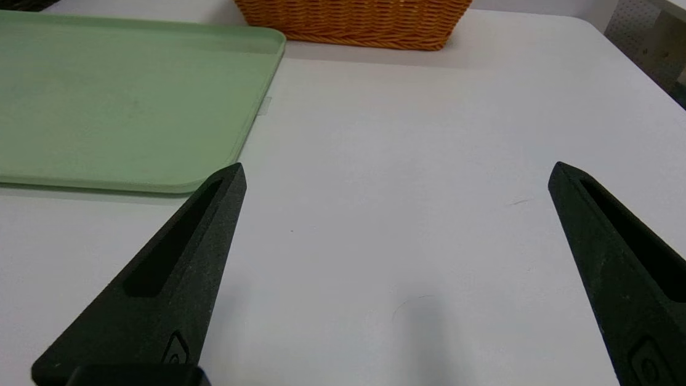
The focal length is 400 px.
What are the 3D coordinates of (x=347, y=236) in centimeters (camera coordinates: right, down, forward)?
(0.3, 2.6, 24.0)

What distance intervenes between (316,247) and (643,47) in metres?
0.939

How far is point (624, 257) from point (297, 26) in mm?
427

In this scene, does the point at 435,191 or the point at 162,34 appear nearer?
the point at 435,191

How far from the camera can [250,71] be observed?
389mm

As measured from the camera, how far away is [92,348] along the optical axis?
0.211ft

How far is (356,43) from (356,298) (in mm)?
326

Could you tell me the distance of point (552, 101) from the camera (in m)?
0.368

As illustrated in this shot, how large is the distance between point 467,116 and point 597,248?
271 millimetres

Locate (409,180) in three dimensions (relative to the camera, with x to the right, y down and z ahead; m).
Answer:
(0.047, -0.009, 0.279)

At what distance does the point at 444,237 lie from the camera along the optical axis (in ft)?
0.788

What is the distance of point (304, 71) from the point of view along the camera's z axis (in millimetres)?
396

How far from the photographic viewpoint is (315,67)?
0.404 metres

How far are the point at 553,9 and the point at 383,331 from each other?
22.50 inches

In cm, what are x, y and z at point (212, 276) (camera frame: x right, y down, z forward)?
(-3.1, 2.0, 9.7)

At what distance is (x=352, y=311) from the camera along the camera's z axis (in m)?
0.203

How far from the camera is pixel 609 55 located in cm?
45.8

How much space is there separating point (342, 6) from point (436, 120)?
0.170m

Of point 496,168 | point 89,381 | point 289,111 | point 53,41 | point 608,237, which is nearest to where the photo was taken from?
point 89,381

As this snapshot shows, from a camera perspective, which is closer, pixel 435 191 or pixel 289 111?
pixel 435 191

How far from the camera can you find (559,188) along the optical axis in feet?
0.374

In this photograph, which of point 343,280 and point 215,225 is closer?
point 215,225

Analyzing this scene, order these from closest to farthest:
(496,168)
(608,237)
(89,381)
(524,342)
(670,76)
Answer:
(89,381), (608,237), (524,342), (496,168), (670,76)
